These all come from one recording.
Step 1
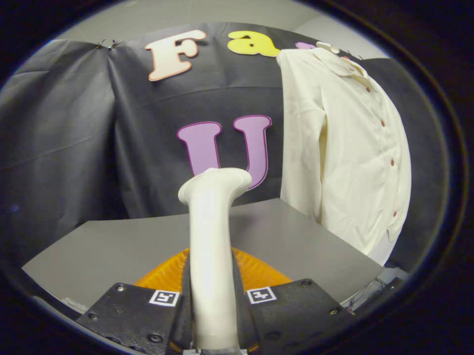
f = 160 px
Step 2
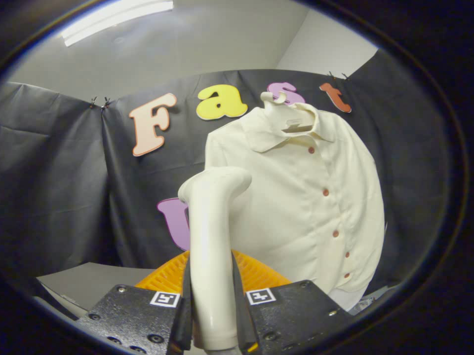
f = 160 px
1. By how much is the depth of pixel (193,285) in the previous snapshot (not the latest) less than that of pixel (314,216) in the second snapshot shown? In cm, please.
18.7 cm.
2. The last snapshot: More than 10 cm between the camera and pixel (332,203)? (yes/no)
Yes.
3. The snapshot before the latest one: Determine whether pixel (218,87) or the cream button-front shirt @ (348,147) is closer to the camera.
The cream button-front shirt @ (348,147).
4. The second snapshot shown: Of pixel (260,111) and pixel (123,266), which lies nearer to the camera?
Pixel (260,111).
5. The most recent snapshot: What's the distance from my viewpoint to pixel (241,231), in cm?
25.9 cm.
